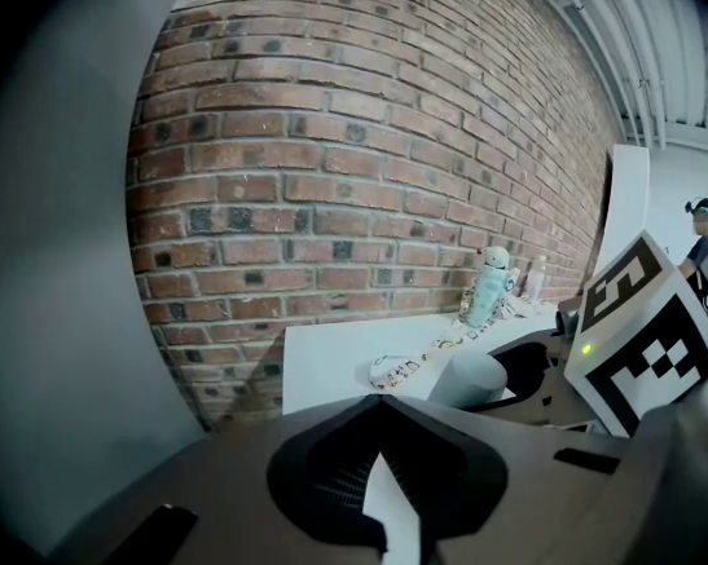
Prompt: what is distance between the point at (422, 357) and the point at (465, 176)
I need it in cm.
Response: 44.9

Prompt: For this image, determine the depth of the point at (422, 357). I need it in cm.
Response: 34.5

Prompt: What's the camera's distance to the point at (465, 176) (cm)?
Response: 41.9

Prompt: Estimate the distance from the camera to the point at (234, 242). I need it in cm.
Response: 34.8

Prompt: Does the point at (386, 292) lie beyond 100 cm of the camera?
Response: no

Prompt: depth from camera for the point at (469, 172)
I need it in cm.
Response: 41.7

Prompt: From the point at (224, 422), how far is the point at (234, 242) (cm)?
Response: 53.5

